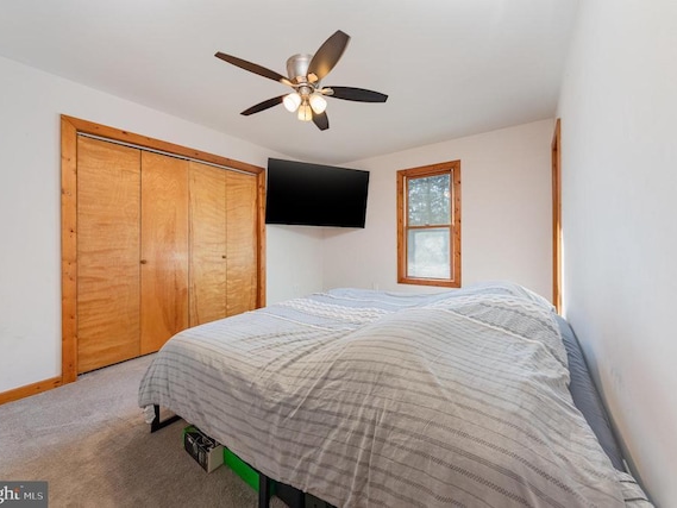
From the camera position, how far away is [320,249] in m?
5.13

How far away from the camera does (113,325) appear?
285 centimetres

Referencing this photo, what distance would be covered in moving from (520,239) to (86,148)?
452cm

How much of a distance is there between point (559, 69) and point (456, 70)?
801 mm

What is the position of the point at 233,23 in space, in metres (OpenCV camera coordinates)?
(-0.65, -1.45, 1.82)

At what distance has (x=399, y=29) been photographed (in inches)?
71.6

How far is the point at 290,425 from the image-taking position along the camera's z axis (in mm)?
1055

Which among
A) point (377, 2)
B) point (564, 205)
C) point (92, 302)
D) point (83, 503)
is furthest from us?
point (92, 302)

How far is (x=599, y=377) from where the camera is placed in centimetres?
117

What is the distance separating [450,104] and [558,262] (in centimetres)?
185

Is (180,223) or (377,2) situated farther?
(180,223)

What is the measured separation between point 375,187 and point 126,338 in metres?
3.61

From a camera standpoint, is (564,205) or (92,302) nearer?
(564,205)

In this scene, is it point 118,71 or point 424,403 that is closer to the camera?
point 424,403

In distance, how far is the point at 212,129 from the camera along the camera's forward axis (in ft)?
11.6

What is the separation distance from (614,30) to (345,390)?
1517 millimetres

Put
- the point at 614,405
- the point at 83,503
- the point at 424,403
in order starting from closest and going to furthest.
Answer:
1. the point at 424,403
2. the point at 614,405
3. the point at 83,503

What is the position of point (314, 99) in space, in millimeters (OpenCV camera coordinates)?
(-152, -1029, 1910)

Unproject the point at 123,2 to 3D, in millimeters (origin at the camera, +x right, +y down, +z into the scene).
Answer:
(-1246, -1460, 1704)

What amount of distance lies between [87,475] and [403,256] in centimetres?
366

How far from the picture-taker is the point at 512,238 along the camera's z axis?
131 inches

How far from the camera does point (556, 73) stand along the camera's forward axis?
2248 mm

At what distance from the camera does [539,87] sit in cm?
246
